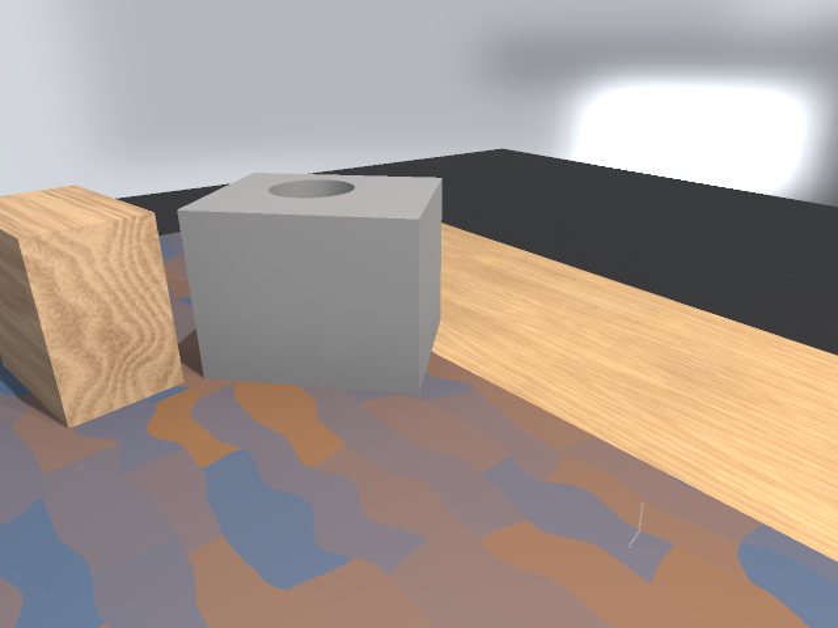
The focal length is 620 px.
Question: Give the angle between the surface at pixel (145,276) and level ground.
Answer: 90 degrees.

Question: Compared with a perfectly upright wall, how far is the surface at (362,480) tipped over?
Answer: 90 degrees.

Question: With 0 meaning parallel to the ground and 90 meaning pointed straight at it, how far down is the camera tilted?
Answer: 24 degrees.

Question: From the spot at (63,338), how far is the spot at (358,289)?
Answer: 10.6cm.

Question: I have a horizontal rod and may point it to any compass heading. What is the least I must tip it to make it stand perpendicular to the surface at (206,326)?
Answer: 0 degrees.

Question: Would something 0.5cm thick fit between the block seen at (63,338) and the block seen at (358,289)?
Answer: Yep.

